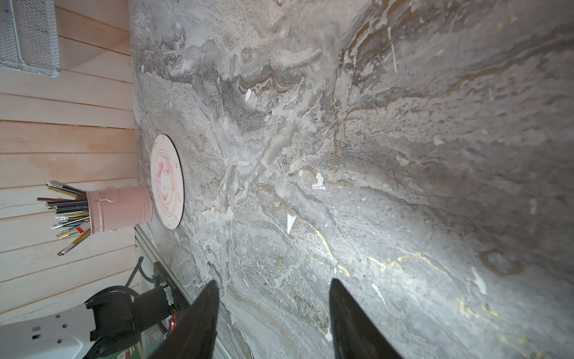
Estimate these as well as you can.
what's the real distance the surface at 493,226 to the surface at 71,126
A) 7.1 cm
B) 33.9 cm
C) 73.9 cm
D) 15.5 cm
C
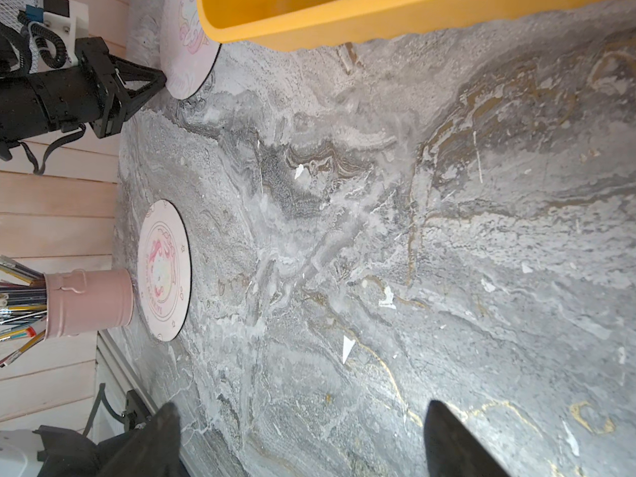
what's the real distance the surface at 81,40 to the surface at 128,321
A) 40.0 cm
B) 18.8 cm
A
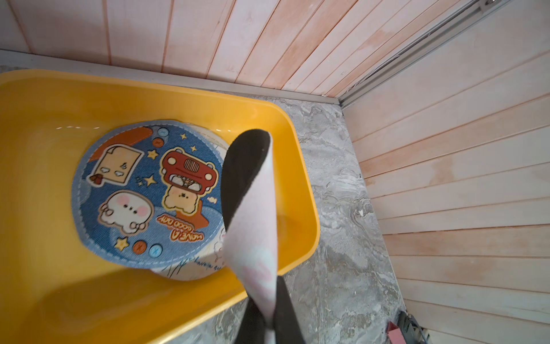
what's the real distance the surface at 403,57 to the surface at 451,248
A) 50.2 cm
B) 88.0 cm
A
